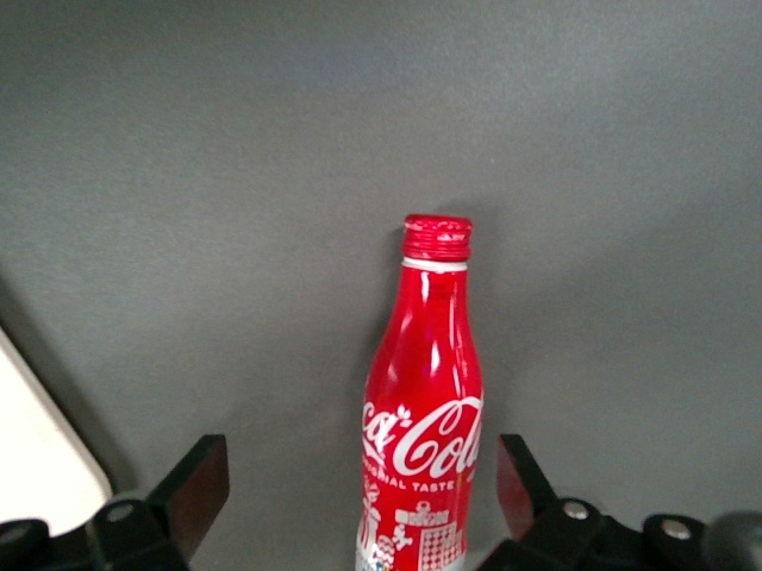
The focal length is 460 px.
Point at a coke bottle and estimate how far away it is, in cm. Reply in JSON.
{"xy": [422, 416], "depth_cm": 17.0}
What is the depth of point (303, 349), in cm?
22.1
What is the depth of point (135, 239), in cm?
20.9
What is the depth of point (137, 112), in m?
0.199
